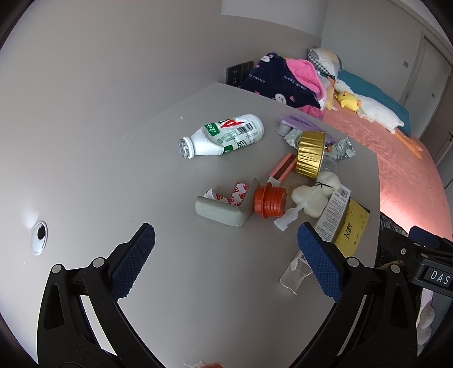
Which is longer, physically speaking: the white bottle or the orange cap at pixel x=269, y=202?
the white bottle

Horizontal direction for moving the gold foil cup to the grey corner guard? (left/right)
left

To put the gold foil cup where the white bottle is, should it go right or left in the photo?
left

